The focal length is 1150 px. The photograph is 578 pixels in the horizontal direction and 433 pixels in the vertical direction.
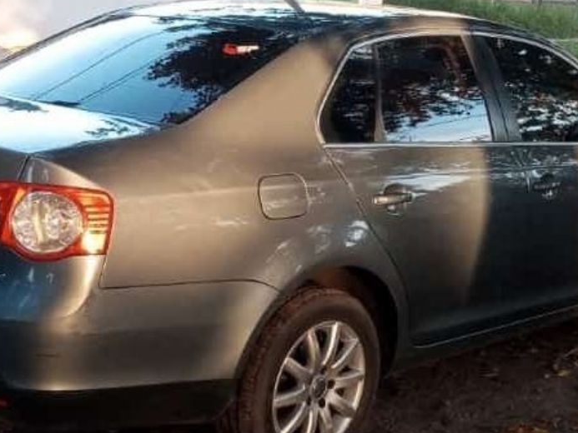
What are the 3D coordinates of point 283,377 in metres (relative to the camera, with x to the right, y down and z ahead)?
(-0.02, 0.56, 3.93)

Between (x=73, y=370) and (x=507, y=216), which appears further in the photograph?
(x=507, y=216)

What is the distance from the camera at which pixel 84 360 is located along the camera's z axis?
3358 millimetres

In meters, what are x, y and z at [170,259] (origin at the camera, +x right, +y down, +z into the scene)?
(-0.36, 0.13, 3.47)

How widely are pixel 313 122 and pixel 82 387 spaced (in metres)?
1.24

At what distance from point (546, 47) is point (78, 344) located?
2.83 m

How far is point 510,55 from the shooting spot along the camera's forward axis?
16.3 feet

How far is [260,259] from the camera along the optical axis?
3666mm

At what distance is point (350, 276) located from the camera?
13.5ft

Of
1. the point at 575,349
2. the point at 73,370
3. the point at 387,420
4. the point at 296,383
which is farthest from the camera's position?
the point at 575,349

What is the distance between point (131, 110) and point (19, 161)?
2.04ft

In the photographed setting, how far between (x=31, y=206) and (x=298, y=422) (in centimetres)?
125

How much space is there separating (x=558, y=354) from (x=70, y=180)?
307 centimetres

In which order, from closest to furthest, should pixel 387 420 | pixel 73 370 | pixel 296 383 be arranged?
pixel 73 370
pixel 296 383
pixel 387 420

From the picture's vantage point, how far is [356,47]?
4269 mm

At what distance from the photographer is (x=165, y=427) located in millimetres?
4325

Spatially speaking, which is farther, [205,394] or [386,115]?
[386,115]

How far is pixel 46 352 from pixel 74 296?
0.18 meters

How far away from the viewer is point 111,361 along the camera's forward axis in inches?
134

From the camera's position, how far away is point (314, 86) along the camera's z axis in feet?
13.3

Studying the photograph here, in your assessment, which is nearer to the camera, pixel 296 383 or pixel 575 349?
pixel 296 383

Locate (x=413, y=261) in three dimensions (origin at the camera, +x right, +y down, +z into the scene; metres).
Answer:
(0.46, 0.17, 4.26)

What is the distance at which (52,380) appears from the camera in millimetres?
3340
